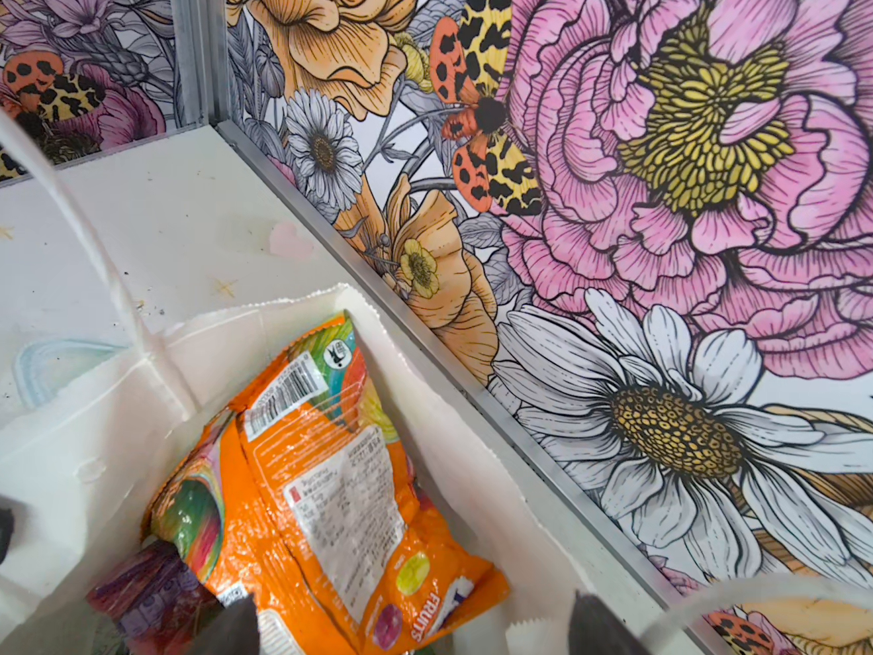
1. Name the side of the crinkly shiny orange packet at (314, 497) where the purple-pink packet at (157, 595) is, left or right.
left
2. In this frame rotated by 180 degrees, is the purple-pink packet at (157, 595) to the right or left of the crinkly shiny orange packet at (314, 497)?
right
